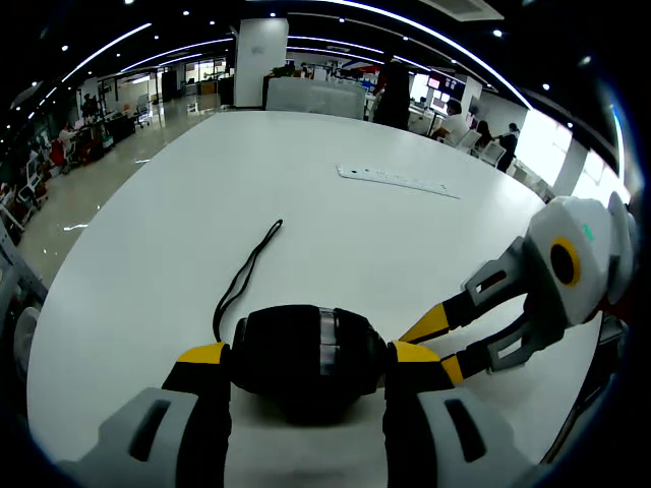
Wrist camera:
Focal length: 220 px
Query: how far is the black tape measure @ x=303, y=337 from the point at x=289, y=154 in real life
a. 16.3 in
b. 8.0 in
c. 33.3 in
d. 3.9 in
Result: a. 16.3 in
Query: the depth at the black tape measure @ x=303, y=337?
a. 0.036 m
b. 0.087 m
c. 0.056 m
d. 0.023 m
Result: b. 0.087 m
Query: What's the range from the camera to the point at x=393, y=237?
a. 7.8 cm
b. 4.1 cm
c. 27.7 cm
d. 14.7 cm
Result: c. 27.7 cm
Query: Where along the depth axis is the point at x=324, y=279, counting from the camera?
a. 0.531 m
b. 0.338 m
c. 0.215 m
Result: c. 0.215 m
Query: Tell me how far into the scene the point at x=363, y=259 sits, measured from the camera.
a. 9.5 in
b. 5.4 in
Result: a. 9.5 in
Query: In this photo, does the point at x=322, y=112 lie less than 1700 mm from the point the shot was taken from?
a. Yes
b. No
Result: a. Yes
